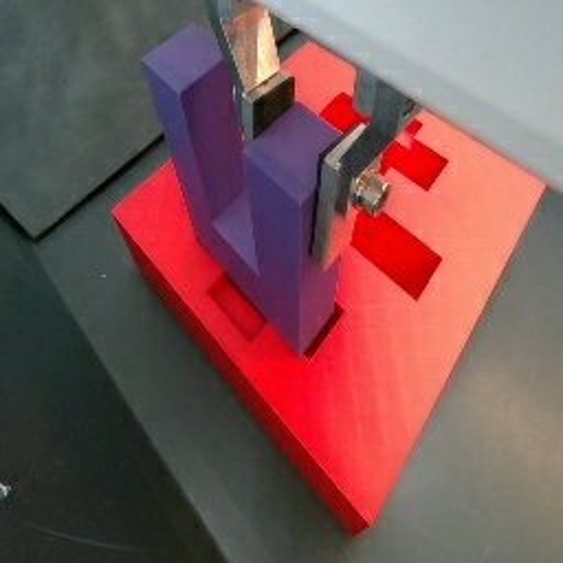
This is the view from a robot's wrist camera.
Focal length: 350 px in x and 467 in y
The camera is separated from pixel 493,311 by 10.6 inches.
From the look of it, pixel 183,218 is 9.8 inches from the camera.
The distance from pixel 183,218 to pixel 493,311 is 9.6 inches.
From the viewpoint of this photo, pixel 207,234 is 8.4 inches away.
